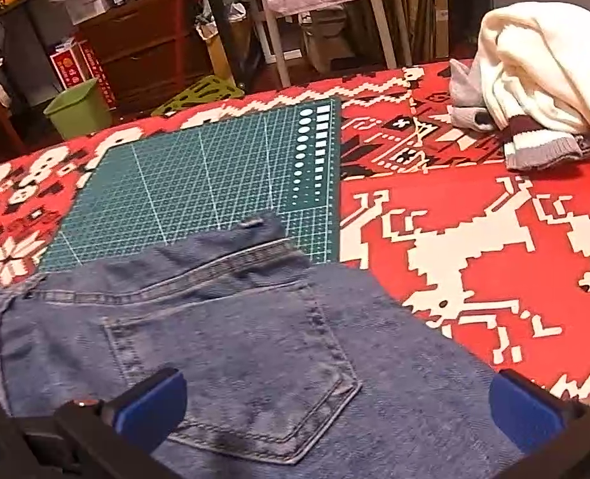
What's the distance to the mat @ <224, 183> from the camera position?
Roughly 43.9 cm.
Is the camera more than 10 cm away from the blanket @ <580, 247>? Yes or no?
Yes.
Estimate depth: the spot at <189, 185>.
The spot at <189, 185> sits about 45.5 cm away.
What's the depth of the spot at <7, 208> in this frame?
55.6 cm.
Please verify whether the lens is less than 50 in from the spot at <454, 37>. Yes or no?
No.
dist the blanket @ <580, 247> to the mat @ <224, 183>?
They're about 30.9 cm apart.
